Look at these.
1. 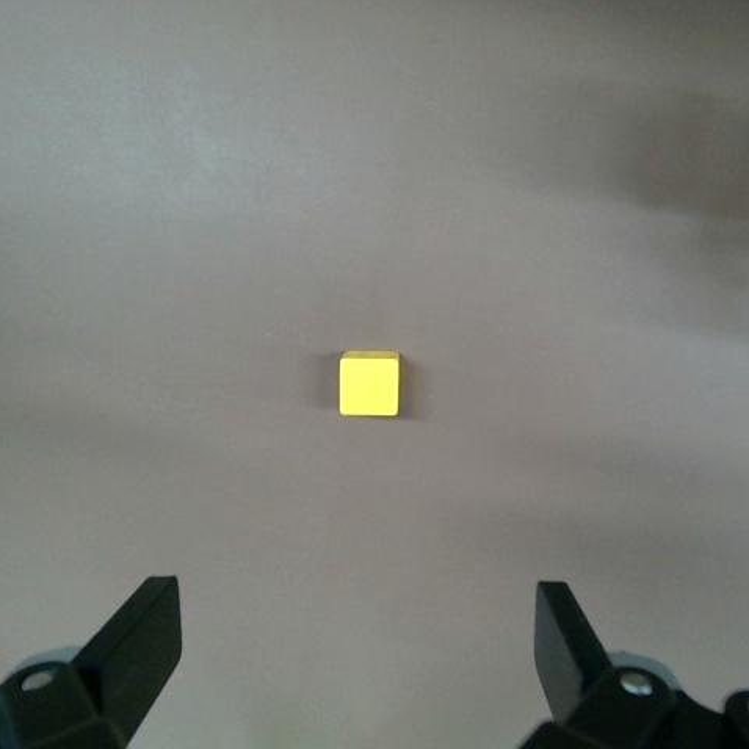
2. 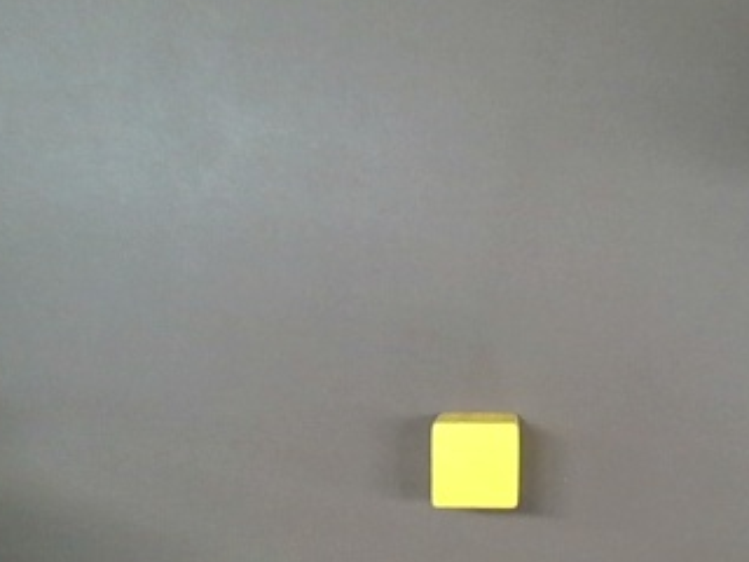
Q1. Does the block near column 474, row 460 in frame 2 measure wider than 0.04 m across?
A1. Yes

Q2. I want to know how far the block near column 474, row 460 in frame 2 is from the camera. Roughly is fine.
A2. 0.52 m

